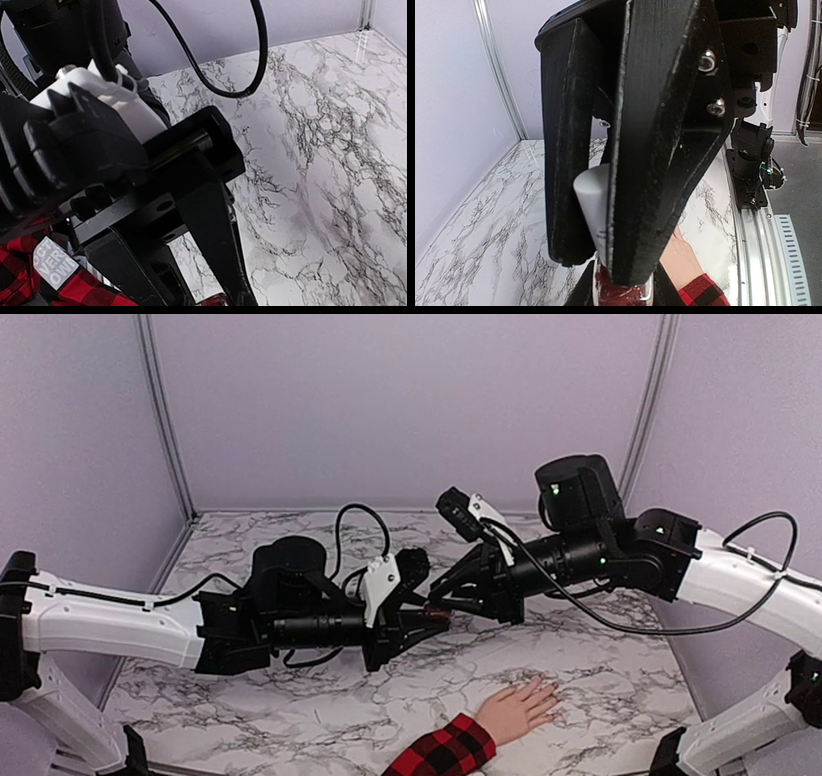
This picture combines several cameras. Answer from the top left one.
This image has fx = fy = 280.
Can you tell how much farther the camera is from the spot at pixel (x=258, y=233) than from the plaid sleeve at (x=76, y=297), in cm? Just the number.
6.8
Which is nearer in depth, the spot at pixel (x=272, y=37) or the spot at pixel (x=166, y=291)?
spot at pixel (x=166, y=291)
How far does the camera sit from the spot at pixel (x=198, y=129), in cm? Just the number.
12.7
What distance is the spot at pixel (x=37, y=274) from the camera at, in cm? Just the number.
33.5
